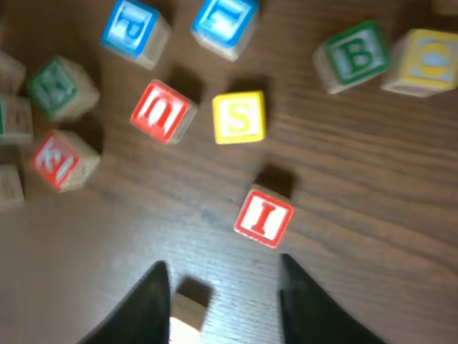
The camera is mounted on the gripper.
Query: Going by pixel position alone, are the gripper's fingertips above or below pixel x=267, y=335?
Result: above
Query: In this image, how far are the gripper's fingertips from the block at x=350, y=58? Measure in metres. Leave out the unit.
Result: 0.153
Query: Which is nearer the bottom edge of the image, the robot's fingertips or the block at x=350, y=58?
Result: the robot's fingertips
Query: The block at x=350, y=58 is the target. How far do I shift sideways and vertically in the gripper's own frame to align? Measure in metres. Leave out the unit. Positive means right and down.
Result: (0.078, -0.056)
